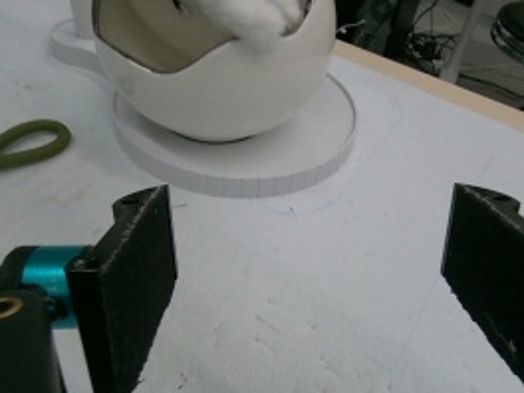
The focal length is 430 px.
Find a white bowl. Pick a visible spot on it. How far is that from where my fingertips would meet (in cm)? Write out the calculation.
Where the fingertips would meet: at (309, 262), depth ≈ 11.2 cm
White bowl: at (219, 88), depth ≈ 20.7 cm
Forward = object depth - fingertip depth = 20.7 - 11.2 = 9.5 cm
Right of the fingertips ≈ -3.6 cm
Down from the fingertips ≈ -7.8 cm
Straight-line distance = √(forward² + right² + down²) = √(9.5² + (-3.6)² + (-7.8)²) = 12.8 cm
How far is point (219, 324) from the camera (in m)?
0.20
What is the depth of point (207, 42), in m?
0.21
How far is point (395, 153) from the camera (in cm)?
29.9
